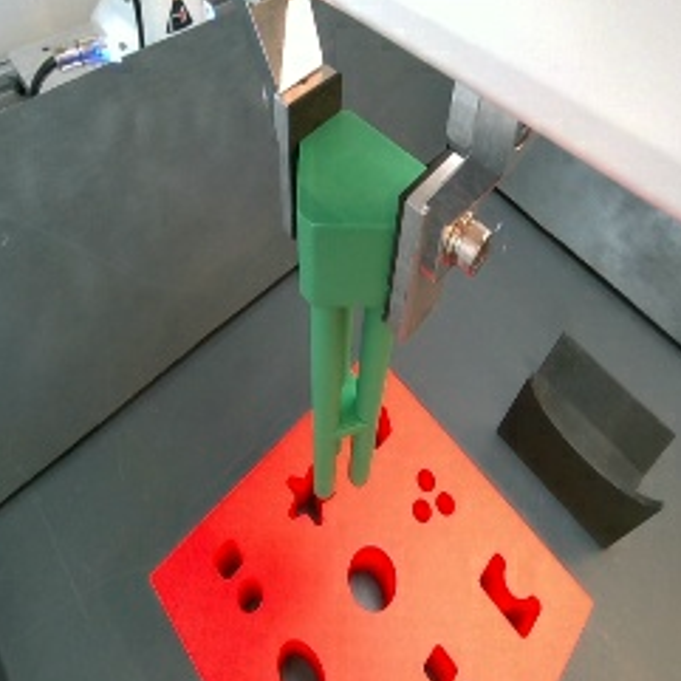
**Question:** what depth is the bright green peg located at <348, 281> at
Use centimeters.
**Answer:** The bright green peg located at <348, 281> sits about 14.2 centimeters away.

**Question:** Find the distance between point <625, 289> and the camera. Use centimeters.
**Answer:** The camera is 53.3 centimeters from point <625, 289>.

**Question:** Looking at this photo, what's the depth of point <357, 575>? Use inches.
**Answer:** 14.2 inches from the camera.

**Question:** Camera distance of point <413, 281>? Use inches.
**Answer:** Roughly 5.2 inches from the viewpoint.

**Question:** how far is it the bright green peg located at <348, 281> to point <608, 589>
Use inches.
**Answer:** Estimated: 14.7 inches.

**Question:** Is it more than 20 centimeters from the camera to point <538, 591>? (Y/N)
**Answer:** Y

